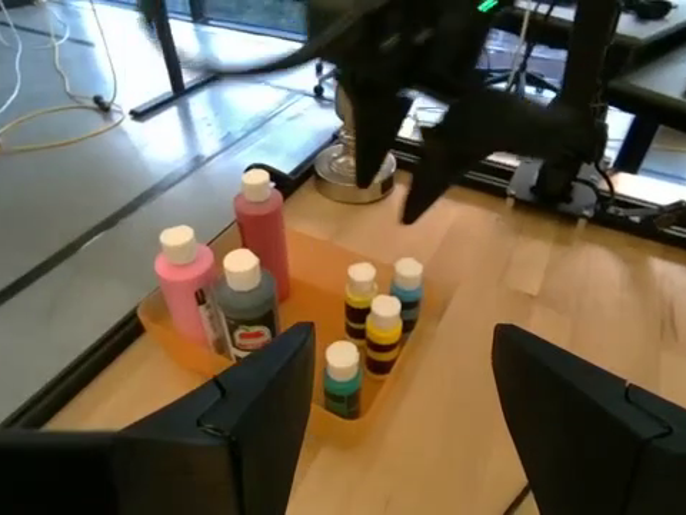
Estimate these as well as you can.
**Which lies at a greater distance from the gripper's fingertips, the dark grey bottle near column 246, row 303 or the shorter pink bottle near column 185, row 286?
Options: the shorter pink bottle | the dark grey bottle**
the shorter pink bottle

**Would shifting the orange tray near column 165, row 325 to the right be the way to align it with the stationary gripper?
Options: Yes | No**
Yes

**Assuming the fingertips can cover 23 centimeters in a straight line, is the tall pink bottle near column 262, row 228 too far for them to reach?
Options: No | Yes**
Yes

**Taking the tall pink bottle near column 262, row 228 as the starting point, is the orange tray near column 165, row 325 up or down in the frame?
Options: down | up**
down

